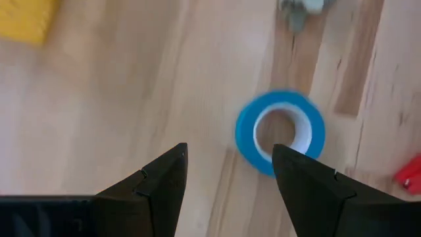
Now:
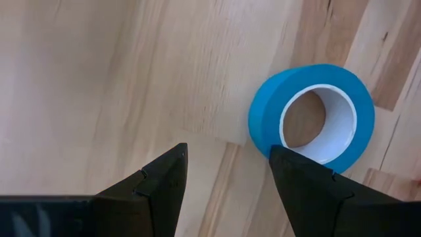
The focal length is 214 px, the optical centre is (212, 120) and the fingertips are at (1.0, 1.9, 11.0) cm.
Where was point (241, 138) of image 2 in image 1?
[235, 151]
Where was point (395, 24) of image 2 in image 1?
[345, 54]
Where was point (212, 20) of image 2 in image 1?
[212, 61]
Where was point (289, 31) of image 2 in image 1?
[266, 66]
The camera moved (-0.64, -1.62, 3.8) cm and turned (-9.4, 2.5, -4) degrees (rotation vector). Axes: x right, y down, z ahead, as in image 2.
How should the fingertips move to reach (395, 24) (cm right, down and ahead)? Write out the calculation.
Same point in image 1: (345, 54)
Lens distortion: small
With the camera's turn undone = (345, 54) rotated by (9.4, -2.5, 4) degrees = (346, 25)
Disparity in x = 346 - 395 = -49 px
Pixels from centre = 346 - 212 = 134 px
Depth = (focal length × move right - pixels from centre × move ahead) / disparity = (214 × (-0.64) - 134 × 3.8) / (-49) = (-136.96 - 509.2) / (-49) = -646.16 / (-49) = 13.2 cm
Right of the camera ≈ 11.5 cm
Down from the camera ≈ -6.0 cm
From the fingertips = (right, down, depth) - fingertips = (11.5, -6.0, 13.2) - (1.0, 1.9, 11.0) = (10.5, -7.9, 2.2) cm
Between the fingers? no
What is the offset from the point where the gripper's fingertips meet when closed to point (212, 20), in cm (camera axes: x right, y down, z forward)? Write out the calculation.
Same point in image 1: (212, 61)
Lens distortion: small
With the camera's turn undone = (212, 61) rotated by (9.4, -2.5, 4) degrees = (208, 21)
Disparity in x = 208 - 212 = -4 px, too small to triangulate
Depth ≈ 11.8 cm
Right of the camera = (x - centre x) × depth / focal length = (212 - 212) × 11.8 / 214 = 0.0 cm
Down from the camera = (y - centre y) × depth / focal length = (20 - 120) × 11.8 / 214 = -5.5 cm
From the fingertips = (right, down, depth) - fingertips = (0.0, -5.5, 11.8) - (1.0, 1.9, 11.0) = (-1.0, -7.4, 0.8) cm
Between the fingers? no
